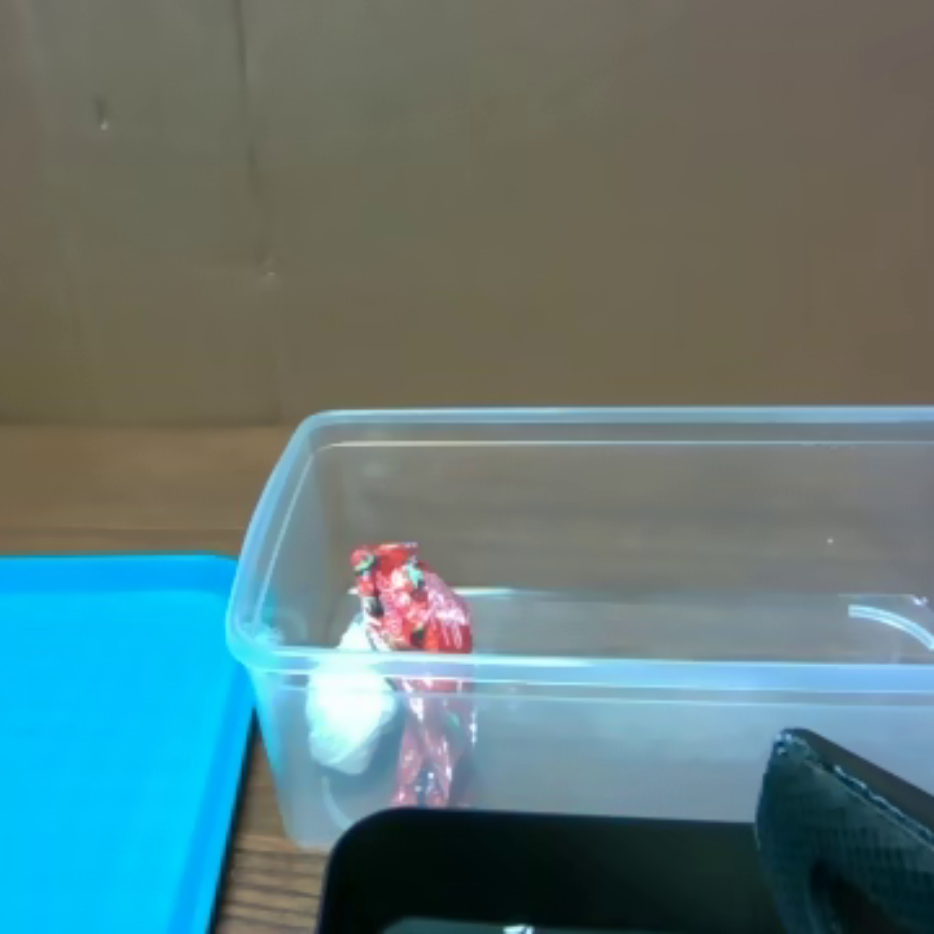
Tell me the along-axis distance from the gripper's tips to the red wrapper. Measure in mm.
Answer:
approximately 233 millimetres
To grab the red wrapper, do I steer left or right?
Answer:
right
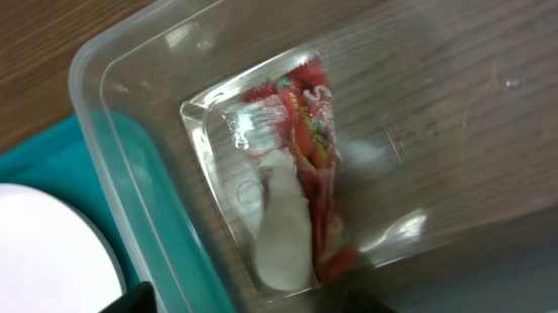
Tell me the along-axis distance from the gripper's tips to the white plate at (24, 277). Measure in mm.
Answer:
approximately 131 millimetres
To grab the white plate, do I steer left or right?
Answer:
left
